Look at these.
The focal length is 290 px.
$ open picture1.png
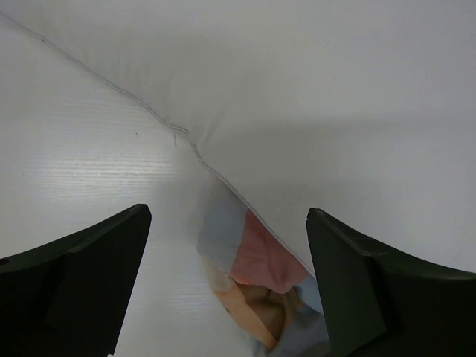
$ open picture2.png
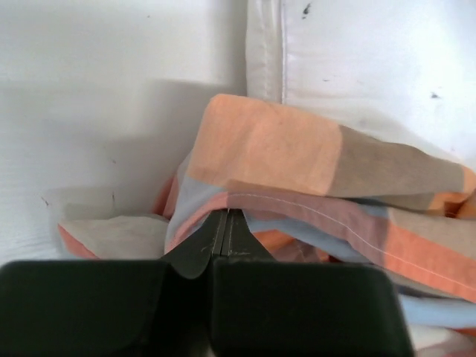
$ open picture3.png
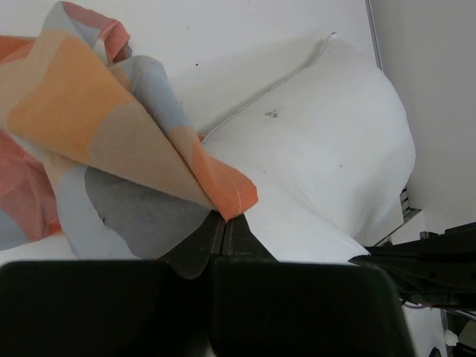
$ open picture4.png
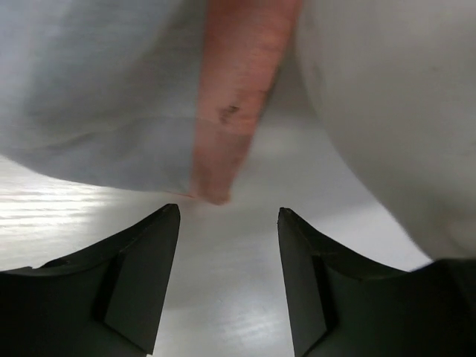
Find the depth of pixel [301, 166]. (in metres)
It's roughly 0.213 metres from the lens.
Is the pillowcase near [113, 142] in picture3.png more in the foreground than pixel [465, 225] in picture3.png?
yep
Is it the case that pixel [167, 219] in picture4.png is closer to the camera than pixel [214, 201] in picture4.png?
yep
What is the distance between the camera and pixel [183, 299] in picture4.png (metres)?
It's 0.181 metres away.
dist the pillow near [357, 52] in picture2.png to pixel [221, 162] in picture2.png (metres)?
The distance is about 0.110 metres.
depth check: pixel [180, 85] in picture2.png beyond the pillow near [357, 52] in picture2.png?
yep
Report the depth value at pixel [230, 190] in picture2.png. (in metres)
I'd estimate 0.148 metres.
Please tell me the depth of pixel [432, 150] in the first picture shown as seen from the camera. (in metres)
Around 0.420 metres.
